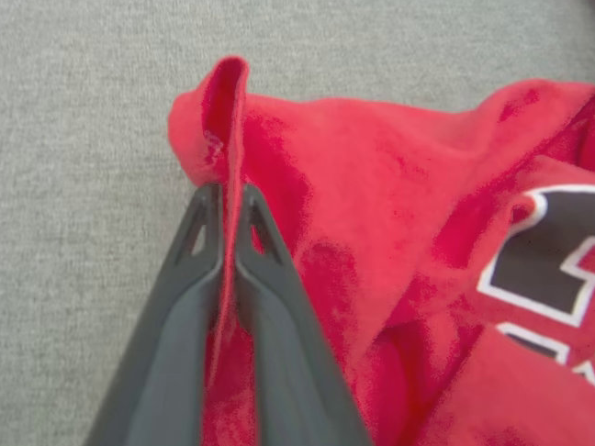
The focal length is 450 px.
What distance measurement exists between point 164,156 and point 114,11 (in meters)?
0.083

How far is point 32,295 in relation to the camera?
0.122 meters

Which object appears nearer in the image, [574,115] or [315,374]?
[315,374]

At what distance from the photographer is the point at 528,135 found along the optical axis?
0.158 meters

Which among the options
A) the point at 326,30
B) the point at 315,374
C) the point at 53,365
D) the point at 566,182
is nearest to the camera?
the point at 315,374

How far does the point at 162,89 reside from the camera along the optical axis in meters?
0.164

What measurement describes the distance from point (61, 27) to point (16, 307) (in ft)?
0.398

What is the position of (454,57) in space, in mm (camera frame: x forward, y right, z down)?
(208, 69, -74)

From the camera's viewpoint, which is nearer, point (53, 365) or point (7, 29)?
point (53, 365)

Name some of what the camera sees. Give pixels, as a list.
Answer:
- garment [449, 243]

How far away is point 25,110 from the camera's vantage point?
0.482ft

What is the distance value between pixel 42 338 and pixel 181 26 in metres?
0.137

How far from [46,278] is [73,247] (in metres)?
0.012

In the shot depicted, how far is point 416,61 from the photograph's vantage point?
20.2 centimetres

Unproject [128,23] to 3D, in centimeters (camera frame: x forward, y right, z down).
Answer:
(17.8, -7.3, -8.7)

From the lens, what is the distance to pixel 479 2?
235mm

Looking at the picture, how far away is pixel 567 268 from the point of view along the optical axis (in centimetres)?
14.2

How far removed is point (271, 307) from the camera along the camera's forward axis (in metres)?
0.074
